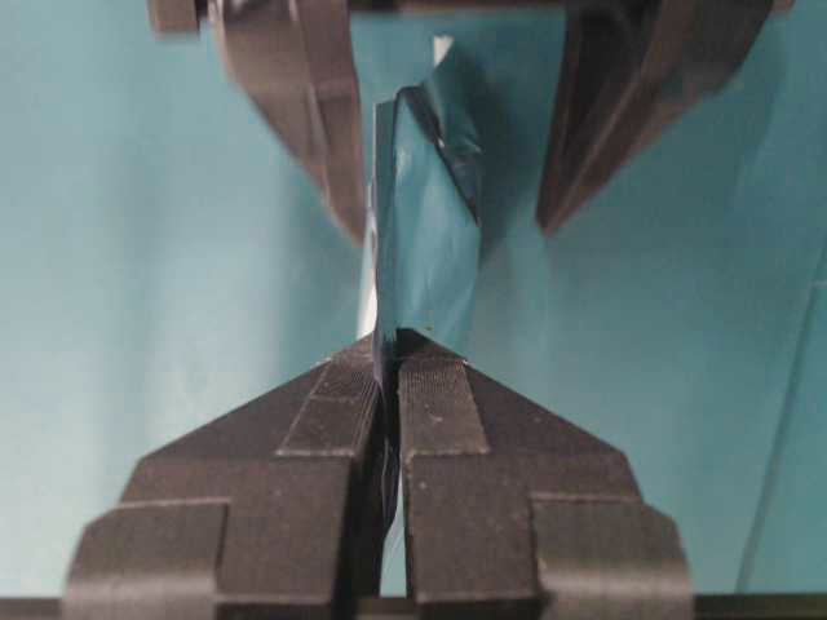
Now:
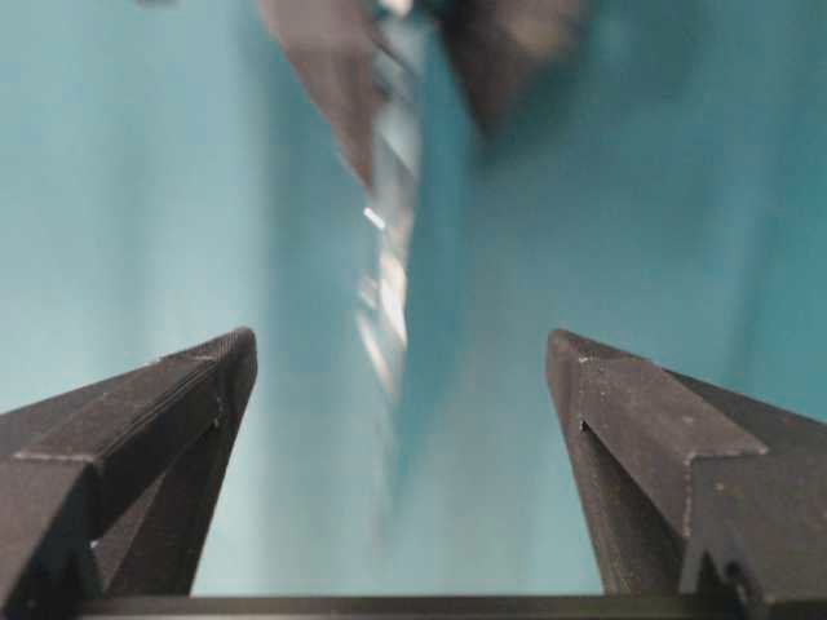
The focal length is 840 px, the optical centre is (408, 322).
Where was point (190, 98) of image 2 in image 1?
[212, 150]
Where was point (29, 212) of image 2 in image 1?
[32, 258]
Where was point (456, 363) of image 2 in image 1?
hidden
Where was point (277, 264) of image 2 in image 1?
[295, 328]
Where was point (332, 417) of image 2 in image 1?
hidden
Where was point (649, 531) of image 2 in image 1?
on the gripper
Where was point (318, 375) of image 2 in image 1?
hidden
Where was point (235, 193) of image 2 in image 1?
[255, 251]
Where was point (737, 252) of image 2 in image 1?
[789, 346]
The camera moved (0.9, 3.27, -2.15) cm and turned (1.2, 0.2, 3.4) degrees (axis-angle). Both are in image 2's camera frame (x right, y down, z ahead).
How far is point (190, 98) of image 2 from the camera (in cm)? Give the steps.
Same point in image 1: (212, 150)
Lens distortion: small
Corrected for the turn = (212, 150) rotated by (-1.2, -0.2, -3.4) degrees = (200, 180)
Disparity in y = 180 - 98 = 82 px
Pixels from centre = 180 - 322 = -142 px
Depth = (focal length * move down - pixels from centre * move ahead) / disparity = (840 * 3.27 - (-142) * (-2.15)) / 82 = (2746.8 - 305.3) / 82 = 2441.5 / 82 = 29.8 cm
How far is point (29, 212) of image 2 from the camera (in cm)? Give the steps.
Same point in image 1: (32, 258)
Lens distortion: small
Corrected for the turn = (32, 258) rotated by (-1.2, -0.2, -3.4) degrees = (26, 298)
Disparity in y = 298 - 212 = 86 px
Pixels from centre = 298 - 322 = -24 px
Depth = (focal length * move down - pixels from centre * move ahead) / disparity = (840 * 3.27 - (-24) * (-2.15)) / 86 = (2746.8 - 51.6) / 86 = 2695.2 / 86 = 31.3 cm
